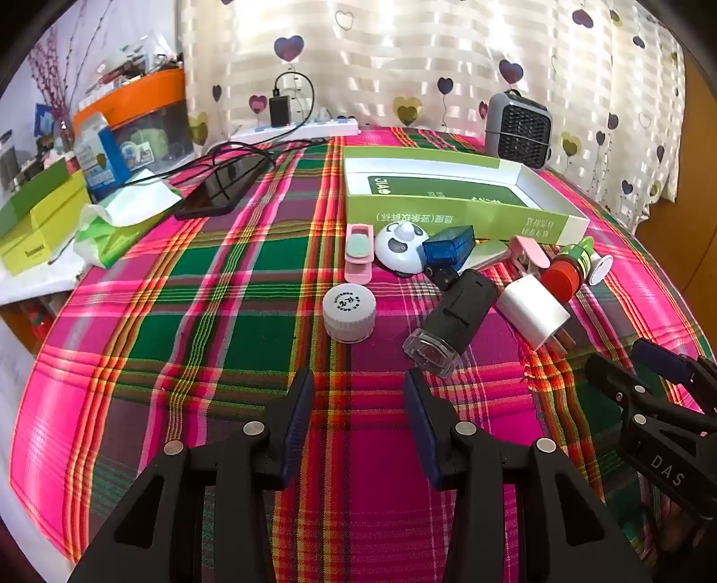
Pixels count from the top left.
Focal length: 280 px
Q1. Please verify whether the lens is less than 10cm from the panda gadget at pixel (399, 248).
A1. No

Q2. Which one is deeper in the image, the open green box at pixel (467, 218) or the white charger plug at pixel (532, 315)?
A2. open green box

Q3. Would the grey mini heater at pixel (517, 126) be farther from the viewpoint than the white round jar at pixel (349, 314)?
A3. Yes

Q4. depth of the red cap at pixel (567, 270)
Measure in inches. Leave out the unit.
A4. 5.7

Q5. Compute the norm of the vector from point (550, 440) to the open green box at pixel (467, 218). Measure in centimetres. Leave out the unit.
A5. 17.3

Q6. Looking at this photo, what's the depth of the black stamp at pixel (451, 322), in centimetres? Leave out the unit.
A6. 12.6

